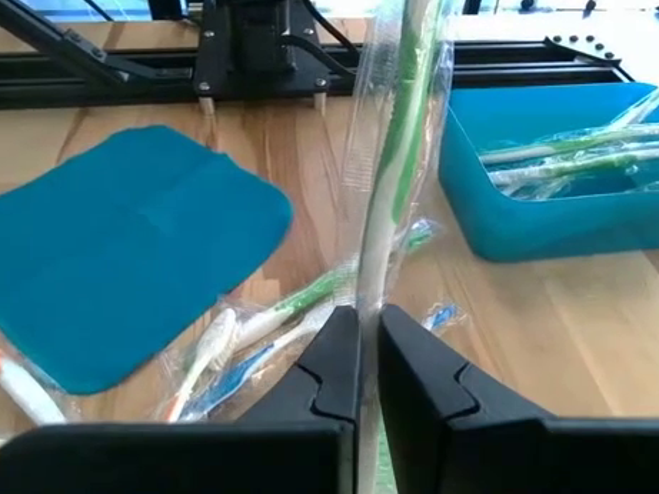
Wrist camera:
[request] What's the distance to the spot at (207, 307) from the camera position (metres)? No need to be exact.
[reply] Around 0.29 metres
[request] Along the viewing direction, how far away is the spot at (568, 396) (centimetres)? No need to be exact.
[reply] Around 26 centimetres
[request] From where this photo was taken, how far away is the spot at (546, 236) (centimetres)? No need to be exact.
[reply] Around 31 centimetres
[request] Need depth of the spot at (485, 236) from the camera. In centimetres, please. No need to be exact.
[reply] Around 31 centimetres
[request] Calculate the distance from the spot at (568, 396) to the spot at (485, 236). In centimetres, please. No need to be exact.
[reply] Around 11 centimetres
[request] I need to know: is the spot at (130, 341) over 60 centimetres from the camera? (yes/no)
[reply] No
